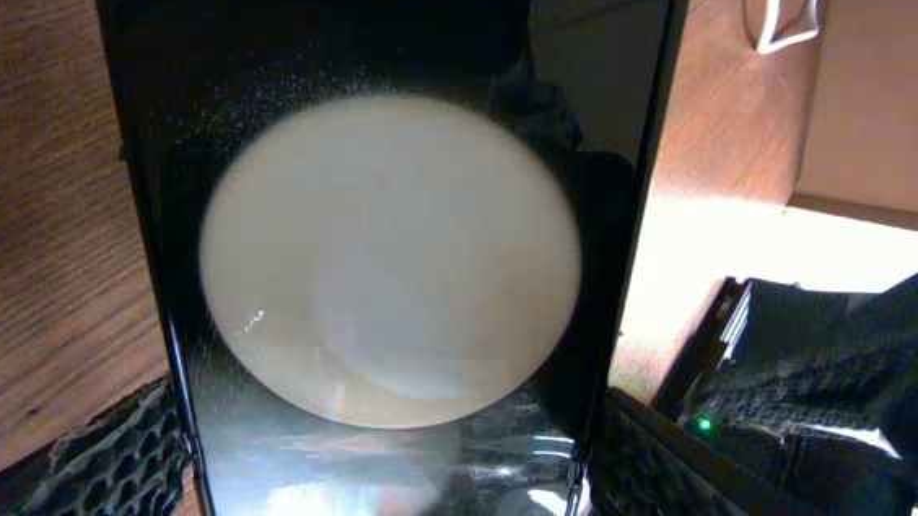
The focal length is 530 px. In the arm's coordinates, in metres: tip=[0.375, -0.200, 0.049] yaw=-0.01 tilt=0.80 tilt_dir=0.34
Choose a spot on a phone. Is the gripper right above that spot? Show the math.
Phone: pixel (518, 25)
Spot straight below the gripper: (392, 410)
Offset right in the image ≈ 0.001 m
Offset up in the image ≈ 0.064 m
Image right, in the arm's axes = (cos(yaw), sin(yaw)) = (cos(-0.01), sin(-0.01)) = (1.000, -0.010)
Image up, in the arm's axes = (-sin(yaw), cos(yaw)) = (0.010, 1.000)
Move = offset right * image right + offset up * image up = 0.001 * (1.000, -0.010) + 0.064 * (0.010, 1.000) = (0.002, 0.064) m
New position = tip + move = (0.375, -0.200) + (0.002, 0.064) = (0.377, -0.136) m
Distance to move = sqrt(0.002^2 + 0.064^2) = 0.064 m
Lined up (within 0.02 m)? 0.064 >= 0.02, so no
